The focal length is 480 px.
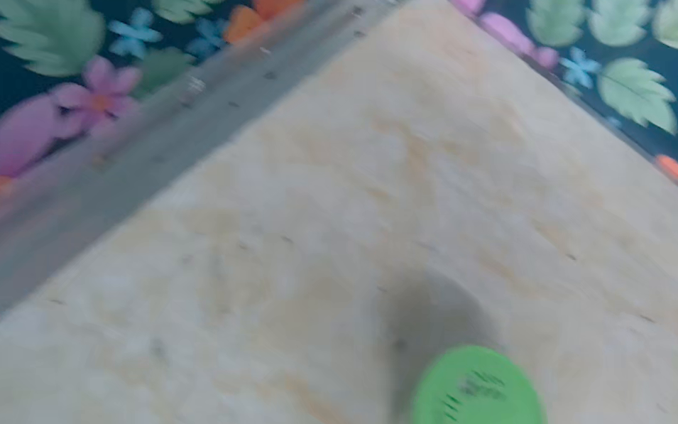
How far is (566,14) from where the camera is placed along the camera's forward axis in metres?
0.390

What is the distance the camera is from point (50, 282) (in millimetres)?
284

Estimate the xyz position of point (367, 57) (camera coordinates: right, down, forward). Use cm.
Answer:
(2.7, -11.9, 40.0)

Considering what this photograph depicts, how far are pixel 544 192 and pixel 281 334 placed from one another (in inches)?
8.85

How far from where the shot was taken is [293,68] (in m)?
0.387

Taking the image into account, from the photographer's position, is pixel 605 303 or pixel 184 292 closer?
pixel 184 292

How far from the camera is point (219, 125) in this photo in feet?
1.152

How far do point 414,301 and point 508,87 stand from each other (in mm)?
219

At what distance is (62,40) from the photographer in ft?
1.077

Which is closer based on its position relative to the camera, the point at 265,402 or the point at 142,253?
the point at 265,402

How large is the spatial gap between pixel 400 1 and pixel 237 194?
0.241m

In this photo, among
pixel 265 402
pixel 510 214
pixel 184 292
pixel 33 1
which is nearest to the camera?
pixel 265 402

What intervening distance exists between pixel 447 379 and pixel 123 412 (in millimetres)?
159

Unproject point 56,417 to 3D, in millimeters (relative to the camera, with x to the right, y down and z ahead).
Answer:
(-129, 92, 251)

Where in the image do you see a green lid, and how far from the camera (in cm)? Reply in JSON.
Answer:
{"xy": [479, 423], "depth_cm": 21.6}

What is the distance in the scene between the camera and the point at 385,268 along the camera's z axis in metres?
0.306

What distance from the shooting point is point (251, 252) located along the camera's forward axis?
0.990ft

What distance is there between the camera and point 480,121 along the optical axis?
0.382m
